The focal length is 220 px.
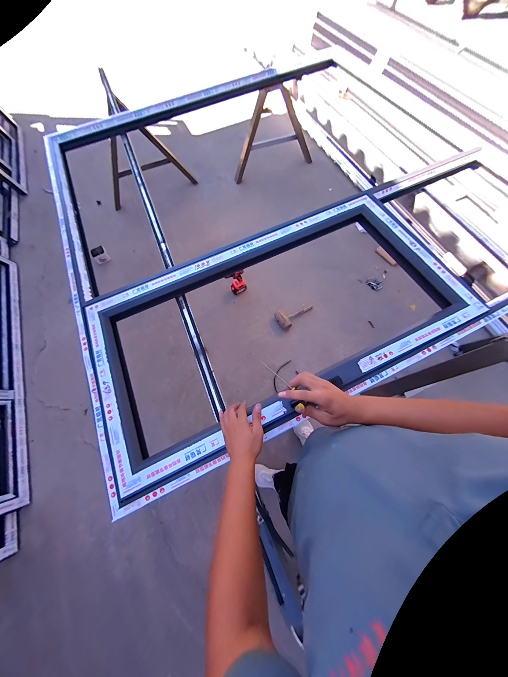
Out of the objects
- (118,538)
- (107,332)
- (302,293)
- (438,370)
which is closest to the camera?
(107,332)

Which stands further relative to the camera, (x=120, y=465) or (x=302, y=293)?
(x=302, y=293)

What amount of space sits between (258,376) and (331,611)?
1.457 m

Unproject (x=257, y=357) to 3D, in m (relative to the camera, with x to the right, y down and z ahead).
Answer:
(0.027, 0.143, 1.688)

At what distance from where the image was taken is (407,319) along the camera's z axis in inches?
70.92

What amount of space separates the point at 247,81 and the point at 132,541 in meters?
3.101

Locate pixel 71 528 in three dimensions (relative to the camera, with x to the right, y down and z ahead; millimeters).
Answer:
(-1160, 1209, 1387)

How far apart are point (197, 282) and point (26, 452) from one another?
5.711 ft

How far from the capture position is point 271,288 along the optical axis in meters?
2.062

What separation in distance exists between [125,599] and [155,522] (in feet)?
1.742

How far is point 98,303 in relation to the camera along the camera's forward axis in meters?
0.842

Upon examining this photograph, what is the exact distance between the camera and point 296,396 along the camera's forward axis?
433mm

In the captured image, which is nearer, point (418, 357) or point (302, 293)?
point (418, 357)

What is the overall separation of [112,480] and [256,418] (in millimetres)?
460

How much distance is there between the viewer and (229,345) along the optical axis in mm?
1693

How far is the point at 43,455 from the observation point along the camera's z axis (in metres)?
1.496

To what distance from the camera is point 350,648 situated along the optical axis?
0.486 feet

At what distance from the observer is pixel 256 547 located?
360 mm

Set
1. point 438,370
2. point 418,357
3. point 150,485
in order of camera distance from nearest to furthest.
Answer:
point 150,485
point 418,357
point 438,370

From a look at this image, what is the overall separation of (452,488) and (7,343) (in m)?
2.788

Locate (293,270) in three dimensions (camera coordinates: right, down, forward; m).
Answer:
(0.360, -0.627, 2.010)

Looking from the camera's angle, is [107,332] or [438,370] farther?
[438,370]

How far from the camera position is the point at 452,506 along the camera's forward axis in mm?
176
